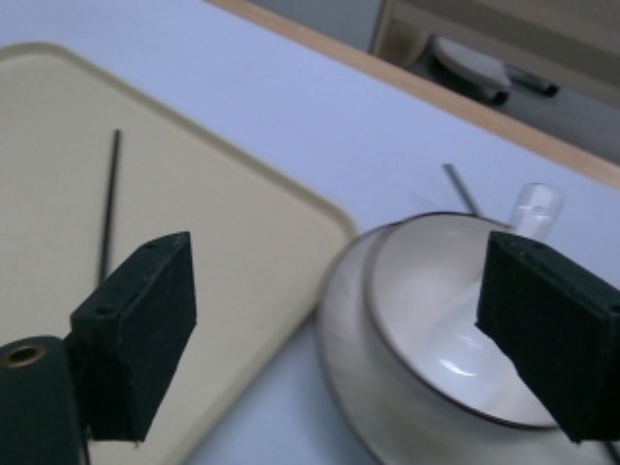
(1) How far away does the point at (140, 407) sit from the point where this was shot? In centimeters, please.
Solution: 7.0 centimetres
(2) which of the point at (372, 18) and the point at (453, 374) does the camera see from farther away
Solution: The point at (372, 18)
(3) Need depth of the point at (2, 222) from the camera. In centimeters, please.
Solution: 26.1 centimetres
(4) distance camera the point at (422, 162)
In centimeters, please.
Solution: 38.1 centimetres
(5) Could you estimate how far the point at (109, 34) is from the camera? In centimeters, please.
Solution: 45.3 centimetres
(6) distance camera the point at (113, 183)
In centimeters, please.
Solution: 29.8 centimetres
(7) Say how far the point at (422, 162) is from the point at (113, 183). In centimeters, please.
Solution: 25.6 centimetres
